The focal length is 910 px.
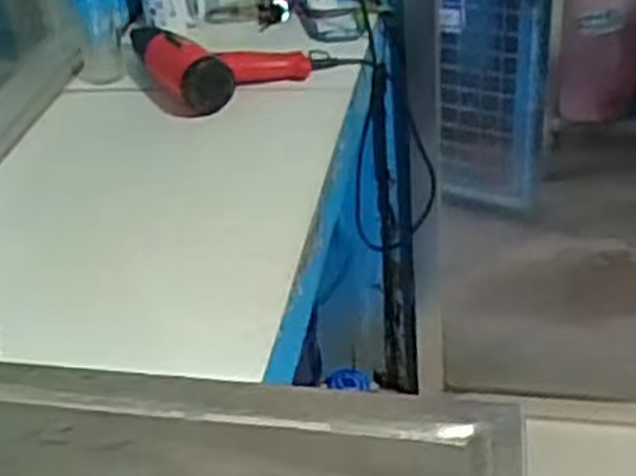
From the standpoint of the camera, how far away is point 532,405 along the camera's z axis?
174.9 centimetres

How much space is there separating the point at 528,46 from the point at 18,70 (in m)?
1.39

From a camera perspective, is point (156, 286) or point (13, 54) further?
point (13, 54)

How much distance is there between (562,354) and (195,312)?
1.13 meters

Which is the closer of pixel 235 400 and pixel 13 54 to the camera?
pixel 235 400

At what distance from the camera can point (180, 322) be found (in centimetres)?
114.3

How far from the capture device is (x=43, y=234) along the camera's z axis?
1061 mm

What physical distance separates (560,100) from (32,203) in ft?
5.79

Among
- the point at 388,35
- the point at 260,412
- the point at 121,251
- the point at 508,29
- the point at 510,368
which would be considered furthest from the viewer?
the point at 508,29

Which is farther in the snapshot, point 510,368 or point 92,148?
point 510,368

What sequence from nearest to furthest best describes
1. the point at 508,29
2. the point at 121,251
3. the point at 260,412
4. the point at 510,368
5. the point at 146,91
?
1. the point at 260,412
2. the point at 121,251
3. the point at 146,91
4. the point at 510,368
5. the point at 508,29

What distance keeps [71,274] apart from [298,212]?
301 millimetres

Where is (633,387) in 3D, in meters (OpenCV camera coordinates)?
(0.668, 0.317, 2.019)

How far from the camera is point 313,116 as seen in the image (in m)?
1.21

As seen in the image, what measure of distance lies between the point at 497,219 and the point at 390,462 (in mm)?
1795

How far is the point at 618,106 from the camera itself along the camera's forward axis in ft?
8.81

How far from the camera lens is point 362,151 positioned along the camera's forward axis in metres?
1.40

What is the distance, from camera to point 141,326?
110.9 centimetres

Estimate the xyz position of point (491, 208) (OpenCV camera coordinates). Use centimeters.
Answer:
(44.0, -7.8, 236.5)

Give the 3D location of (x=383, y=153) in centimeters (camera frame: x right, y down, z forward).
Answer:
(10.7, -13.9, 150.9)

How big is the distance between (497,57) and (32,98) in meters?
1.34

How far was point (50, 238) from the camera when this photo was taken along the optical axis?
1.07 meters

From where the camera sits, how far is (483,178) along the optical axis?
2318mm
